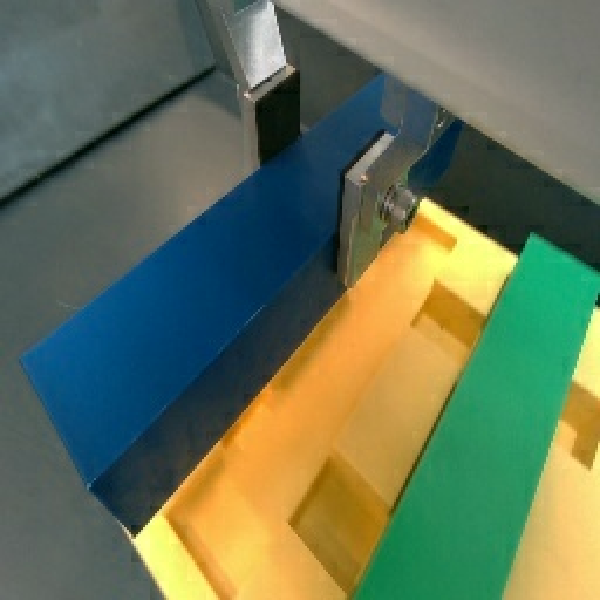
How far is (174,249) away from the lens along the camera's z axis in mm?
116

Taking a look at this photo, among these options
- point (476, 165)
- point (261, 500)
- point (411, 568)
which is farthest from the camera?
point (476, 165)

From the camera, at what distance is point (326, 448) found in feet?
0.582

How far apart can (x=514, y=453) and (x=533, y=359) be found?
3.8 cm

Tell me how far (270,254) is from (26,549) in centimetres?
19.4

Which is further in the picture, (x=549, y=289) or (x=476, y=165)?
(x=476, y=165)

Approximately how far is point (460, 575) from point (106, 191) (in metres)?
0.345

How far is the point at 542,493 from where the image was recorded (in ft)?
0.525

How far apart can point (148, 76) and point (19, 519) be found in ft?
1.098

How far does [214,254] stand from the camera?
0.115 metres

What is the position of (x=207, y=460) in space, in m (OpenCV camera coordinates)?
(-0.040, 0.057, 0.172)

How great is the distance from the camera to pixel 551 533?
153 millimetres

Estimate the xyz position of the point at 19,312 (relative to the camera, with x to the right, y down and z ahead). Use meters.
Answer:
(-0.204, 0.007, 0.270)

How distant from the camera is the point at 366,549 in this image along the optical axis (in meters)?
0.168

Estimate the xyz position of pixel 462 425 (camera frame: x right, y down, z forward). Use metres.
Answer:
(0.069, 0.038, 0.147)

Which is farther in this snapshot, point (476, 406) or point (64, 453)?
point (64, 453)

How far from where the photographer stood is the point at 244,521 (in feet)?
0.527

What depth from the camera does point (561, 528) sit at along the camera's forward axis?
15.3cm

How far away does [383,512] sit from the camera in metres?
0.163

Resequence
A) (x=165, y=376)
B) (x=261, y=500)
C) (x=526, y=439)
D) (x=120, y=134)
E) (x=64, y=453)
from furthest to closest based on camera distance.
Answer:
(x=120, y=134) → (x=64, y=453) → (x=261, y=500) → (x=526, y=439) → (x=165, y=376)

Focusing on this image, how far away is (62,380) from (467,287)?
206 mm

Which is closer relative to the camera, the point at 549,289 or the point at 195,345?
the point at 195,345

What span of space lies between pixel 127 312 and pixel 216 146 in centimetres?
29.3
